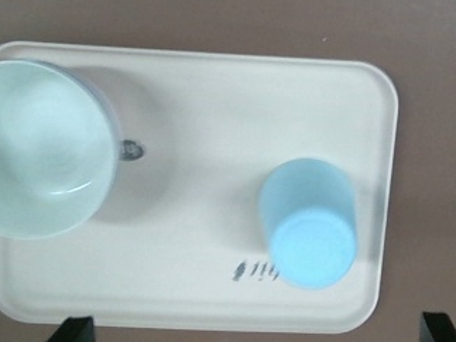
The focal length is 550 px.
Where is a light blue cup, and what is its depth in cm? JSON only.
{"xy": [308, 214], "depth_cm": 34.2}
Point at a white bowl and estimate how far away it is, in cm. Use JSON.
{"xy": [23, 136], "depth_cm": 38.4}
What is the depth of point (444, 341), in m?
0.13
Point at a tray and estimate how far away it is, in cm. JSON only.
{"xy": [170, 256], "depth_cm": 43.0}
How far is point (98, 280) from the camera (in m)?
0.43
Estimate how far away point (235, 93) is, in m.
0.41
